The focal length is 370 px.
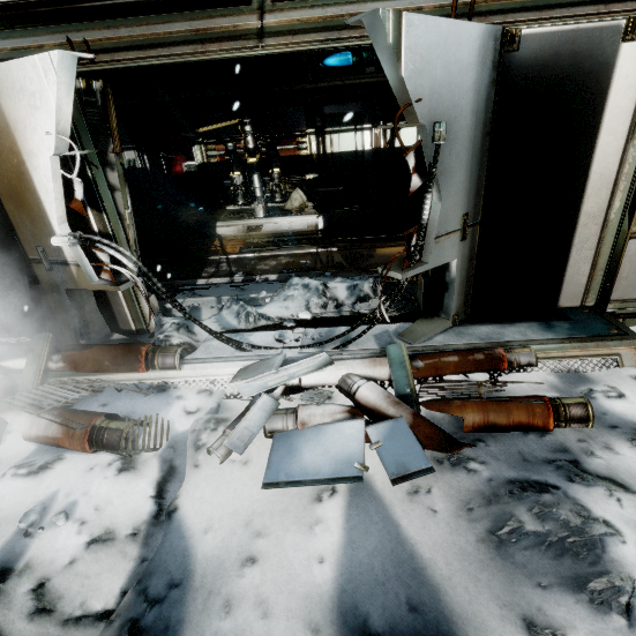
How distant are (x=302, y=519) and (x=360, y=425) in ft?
2.65

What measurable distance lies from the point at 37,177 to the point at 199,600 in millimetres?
3653

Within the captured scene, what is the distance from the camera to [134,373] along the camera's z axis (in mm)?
4004

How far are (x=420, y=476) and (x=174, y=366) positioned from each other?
264 cm

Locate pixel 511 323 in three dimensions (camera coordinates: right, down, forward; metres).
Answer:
(2.19, 0.07, 4.08)

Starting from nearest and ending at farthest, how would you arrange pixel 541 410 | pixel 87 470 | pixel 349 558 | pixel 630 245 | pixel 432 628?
pixel 432 628 → pixel 349 558 → pixel 541 410 → pixel 87 470 → pixel 630 245

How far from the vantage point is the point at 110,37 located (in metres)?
3.70

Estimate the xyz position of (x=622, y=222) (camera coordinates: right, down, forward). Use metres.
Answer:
(3.23, -1.01, 3.83)

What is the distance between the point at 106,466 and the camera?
118 inches

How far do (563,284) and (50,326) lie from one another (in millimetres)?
6279

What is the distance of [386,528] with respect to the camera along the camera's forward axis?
2.50 meters

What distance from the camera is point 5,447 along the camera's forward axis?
11.1 ft

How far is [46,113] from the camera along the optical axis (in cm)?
305

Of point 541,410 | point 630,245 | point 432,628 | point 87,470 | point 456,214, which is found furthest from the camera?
point 630,245

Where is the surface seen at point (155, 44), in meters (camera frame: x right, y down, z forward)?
(-1.51, -2.55, 3.61)

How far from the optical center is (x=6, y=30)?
386cm

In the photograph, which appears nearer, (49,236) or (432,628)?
(432,628)

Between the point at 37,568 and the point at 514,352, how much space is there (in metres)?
4.08

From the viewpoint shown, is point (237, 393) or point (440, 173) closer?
point (440, 173)

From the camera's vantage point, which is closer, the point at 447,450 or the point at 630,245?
the point at 447,450

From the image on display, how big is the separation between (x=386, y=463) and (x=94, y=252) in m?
3.62

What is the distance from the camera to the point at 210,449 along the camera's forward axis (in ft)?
9.76

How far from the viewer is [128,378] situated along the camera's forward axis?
3.99 metres
